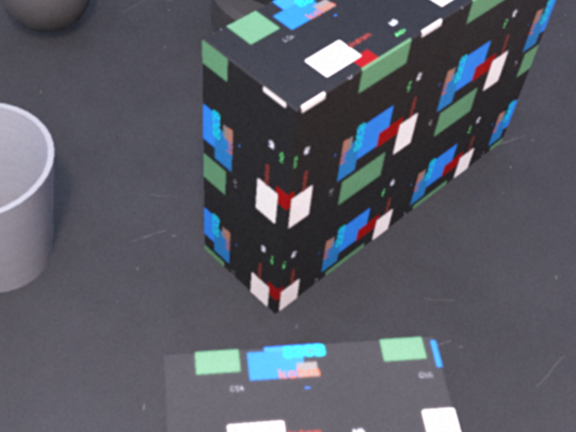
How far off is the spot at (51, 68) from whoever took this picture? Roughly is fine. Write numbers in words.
sixty centimetres
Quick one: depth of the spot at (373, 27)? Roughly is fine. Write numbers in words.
forty centimetres
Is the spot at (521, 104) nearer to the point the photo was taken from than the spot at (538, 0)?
no
